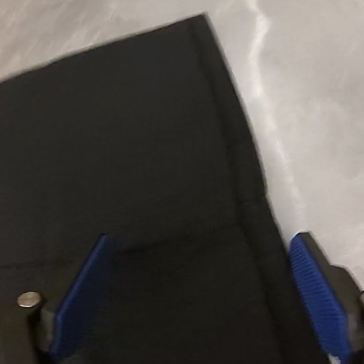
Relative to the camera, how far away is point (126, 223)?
0.170 m

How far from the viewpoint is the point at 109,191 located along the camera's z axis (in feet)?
0.588

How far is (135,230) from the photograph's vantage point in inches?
6.60

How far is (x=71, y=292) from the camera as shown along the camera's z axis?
0.271 feet

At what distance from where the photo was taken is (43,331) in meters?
0.067

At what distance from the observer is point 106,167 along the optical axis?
0.185m

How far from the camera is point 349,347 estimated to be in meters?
0.056
